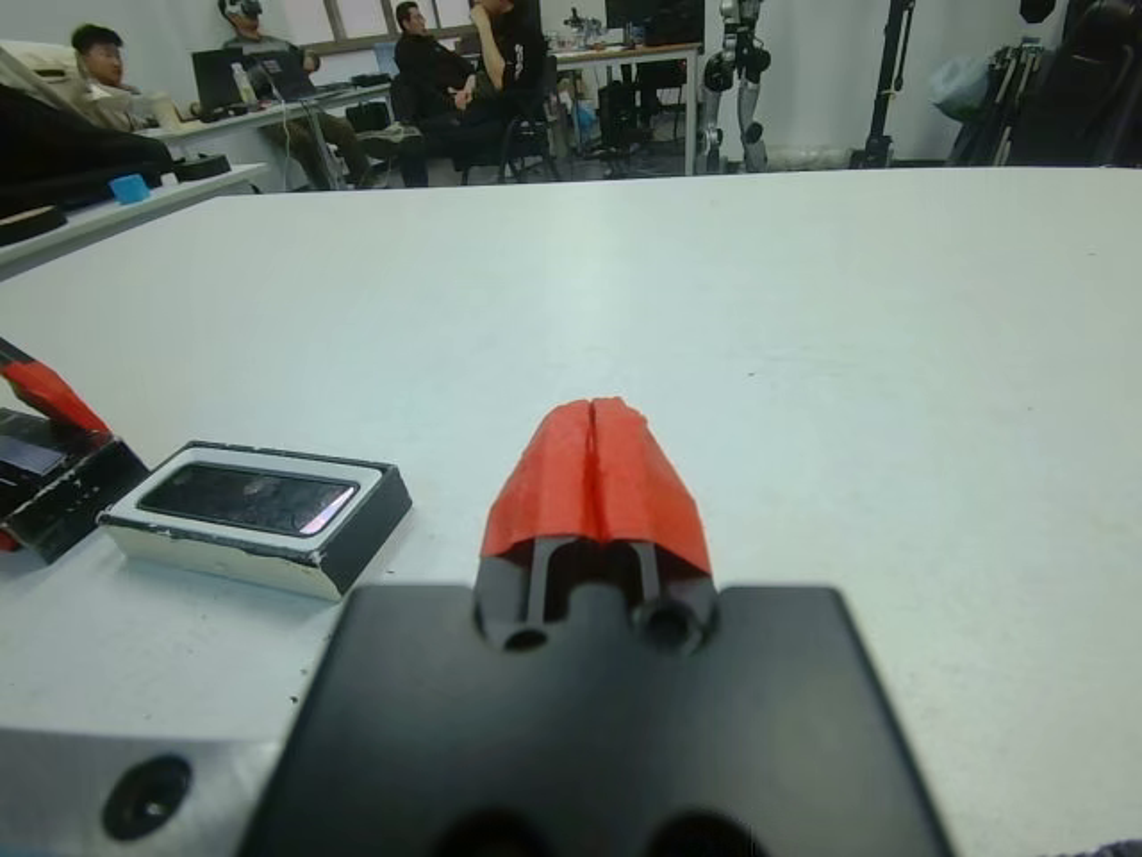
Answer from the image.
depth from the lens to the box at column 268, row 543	0.175 m
